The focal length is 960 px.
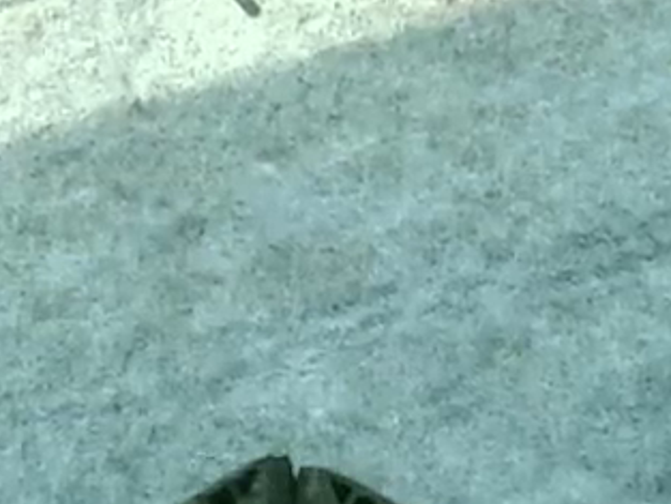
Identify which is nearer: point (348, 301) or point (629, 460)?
point (629, 460)

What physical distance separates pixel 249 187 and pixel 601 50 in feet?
0.267

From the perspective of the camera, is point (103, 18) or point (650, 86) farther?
point (103, 18)

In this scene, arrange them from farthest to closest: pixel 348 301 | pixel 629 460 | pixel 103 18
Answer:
pixel 103 18 > pixel 348 301 > pixel 629 460

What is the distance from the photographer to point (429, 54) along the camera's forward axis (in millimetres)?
216

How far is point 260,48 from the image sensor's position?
8.92 inches

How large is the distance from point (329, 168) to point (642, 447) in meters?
0.086

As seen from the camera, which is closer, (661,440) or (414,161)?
(661,440)

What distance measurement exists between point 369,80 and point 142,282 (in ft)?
0.218

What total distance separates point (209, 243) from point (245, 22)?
0.059 meters

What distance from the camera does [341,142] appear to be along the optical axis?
20.9cm

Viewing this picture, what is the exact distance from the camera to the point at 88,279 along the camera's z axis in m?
0.205

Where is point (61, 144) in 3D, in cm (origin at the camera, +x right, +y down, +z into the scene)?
(-6.2, -2.4, 22.4)

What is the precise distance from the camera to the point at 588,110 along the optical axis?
0.202m

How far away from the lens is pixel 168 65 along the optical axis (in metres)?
0.229

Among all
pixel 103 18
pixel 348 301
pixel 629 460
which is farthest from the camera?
pixel 103 18

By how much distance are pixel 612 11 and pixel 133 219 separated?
11.4cm

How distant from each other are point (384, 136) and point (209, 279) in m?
0.049

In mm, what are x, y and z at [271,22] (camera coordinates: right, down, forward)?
(-15, -53, 230)

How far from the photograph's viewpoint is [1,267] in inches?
8.30

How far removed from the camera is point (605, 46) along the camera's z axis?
20.8 cm

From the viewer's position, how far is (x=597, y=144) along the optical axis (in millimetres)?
197

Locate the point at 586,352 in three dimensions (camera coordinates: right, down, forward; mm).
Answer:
(47, 19, 177)
